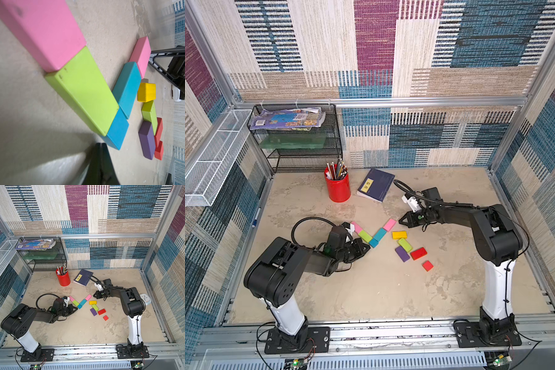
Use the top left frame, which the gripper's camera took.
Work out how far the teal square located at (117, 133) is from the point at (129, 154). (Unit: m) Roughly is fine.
0.08

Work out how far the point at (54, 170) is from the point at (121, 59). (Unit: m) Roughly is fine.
0.11

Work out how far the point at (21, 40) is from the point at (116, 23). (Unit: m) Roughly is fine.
0.10

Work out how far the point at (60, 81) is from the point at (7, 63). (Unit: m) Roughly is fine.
0.02

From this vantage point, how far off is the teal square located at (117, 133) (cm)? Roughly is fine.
9

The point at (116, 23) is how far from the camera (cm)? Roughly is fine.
11

